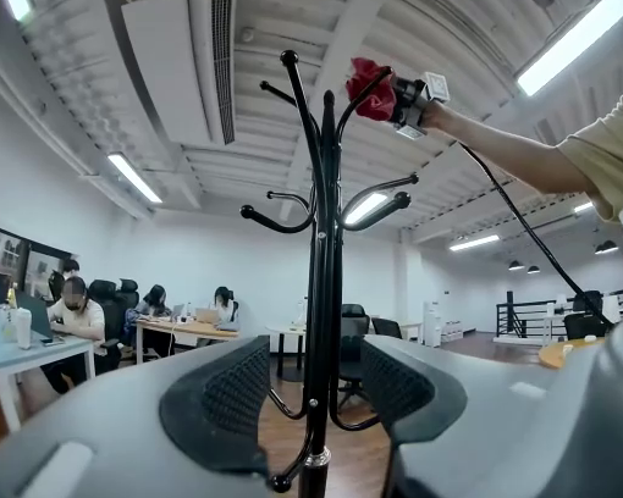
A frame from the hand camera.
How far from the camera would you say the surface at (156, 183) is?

2699 millimetres

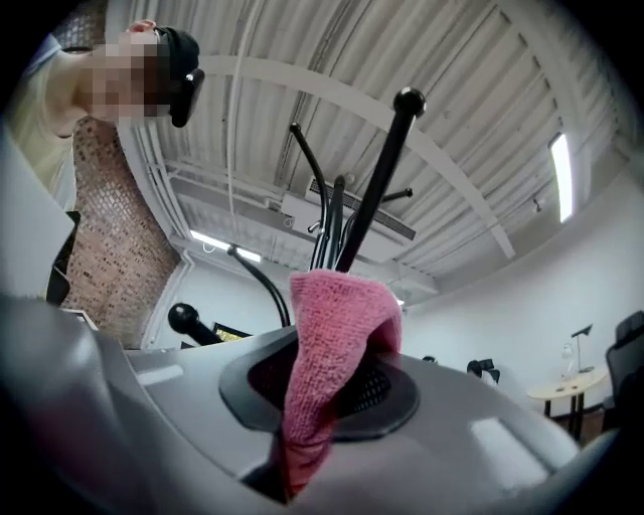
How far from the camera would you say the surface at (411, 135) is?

882 millimetres

